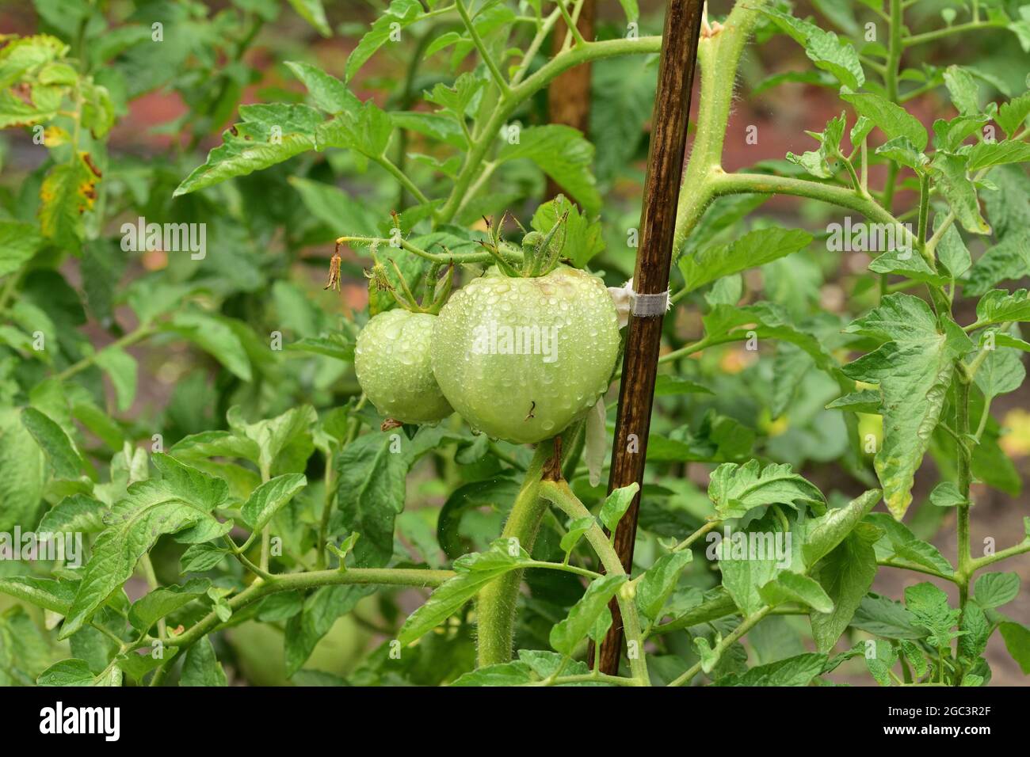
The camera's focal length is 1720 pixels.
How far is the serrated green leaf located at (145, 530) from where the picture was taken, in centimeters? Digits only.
70.3
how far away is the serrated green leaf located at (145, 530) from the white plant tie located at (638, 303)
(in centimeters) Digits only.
22.3
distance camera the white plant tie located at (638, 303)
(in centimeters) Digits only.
71.8
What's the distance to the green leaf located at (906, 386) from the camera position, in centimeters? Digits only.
68.4
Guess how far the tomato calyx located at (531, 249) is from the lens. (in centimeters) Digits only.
70.3
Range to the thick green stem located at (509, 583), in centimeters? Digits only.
75.1
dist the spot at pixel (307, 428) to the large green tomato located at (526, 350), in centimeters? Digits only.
20.1
